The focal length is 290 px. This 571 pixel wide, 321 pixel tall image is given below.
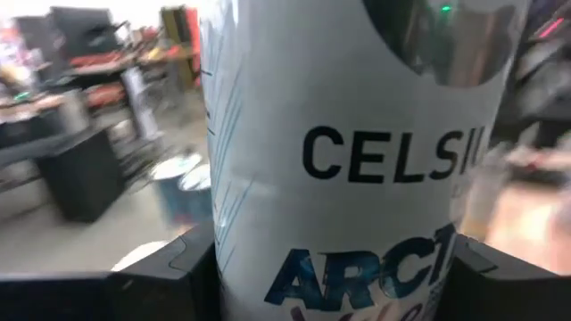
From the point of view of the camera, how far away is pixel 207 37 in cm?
5.7

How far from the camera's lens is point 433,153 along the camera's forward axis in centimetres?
5.2

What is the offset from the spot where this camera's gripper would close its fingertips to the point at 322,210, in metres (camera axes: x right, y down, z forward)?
(-0.004, -0.010, -0.056)

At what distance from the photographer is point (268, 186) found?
55 mm

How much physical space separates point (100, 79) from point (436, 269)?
3449 millimetres

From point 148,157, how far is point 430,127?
3394 millimetres

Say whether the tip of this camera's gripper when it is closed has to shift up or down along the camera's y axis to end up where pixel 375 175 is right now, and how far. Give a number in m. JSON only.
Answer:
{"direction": "up", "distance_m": 0.017}

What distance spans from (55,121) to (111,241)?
121.1cm

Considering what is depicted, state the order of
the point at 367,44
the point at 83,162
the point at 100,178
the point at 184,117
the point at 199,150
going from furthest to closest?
the point at 184,117
the point at 199,150
the point at 100,178
the point at 83,162
the point at 367,44

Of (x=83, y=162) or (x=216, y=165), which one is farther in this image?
(x=83, y=162)

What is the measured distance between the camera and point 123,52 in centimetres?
295.5

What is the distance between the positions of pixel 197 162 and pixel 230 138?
0.987 ft

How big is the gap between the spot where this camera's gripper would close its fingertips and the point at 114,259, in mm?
1968

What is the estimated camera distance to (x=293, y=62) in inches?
1.89

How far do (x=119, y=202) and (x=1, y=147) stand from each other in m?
0.976

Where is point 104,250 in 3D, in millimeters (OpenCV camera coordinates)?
(-1140, 542, 1783)

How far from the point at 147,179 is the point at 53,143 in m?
0.774

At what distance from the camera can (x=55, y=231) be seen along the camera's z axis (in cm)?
200.1

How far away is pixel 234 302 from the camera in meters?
0.065

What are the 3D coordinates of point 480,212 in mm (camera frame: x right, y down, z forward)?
(255, 66, 380)

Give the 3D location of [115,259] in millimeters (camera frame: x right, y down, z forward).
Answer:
(-1022, 569, 1698)

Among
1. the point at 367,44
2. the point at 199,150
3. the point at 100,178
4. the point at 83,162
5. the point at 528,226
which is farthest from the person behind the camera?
the point at 199,150

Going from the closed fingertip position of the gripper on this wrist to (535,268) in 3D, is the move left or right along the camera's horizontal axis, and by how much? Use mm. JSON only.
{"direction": "right", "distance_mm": 41}

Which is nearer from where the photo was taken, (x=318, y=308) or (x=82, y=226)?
(x=318, y=308)

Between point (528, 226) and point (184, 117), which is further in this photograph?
point (184, 117)

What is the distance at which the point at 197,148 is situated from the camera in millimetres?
3223

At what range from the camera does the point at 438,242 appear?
59 mm
